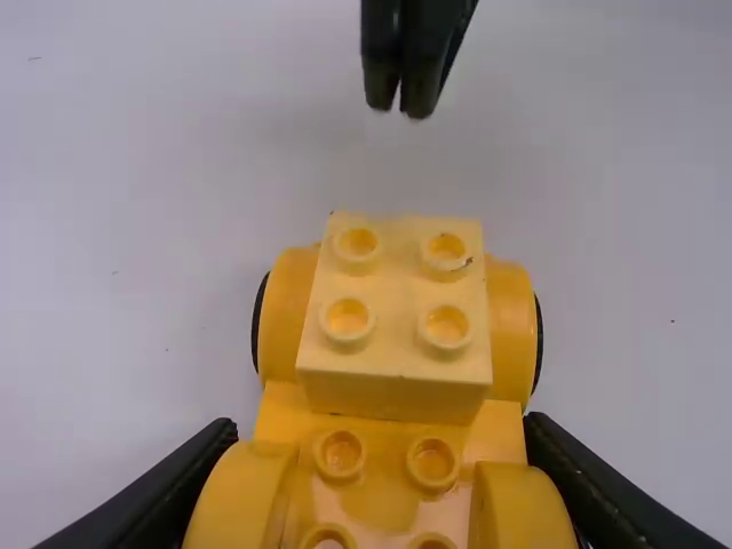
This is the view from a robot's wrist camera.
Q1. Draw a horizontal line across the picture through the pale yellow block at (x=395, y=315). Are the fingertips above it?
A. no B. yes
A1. A. no

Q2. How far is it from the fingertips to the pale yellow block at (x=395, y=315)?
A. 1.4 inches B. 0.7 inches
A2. A. 1.4 inches

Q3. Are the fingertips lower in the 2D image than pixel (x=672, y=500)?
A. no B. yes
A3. A. no

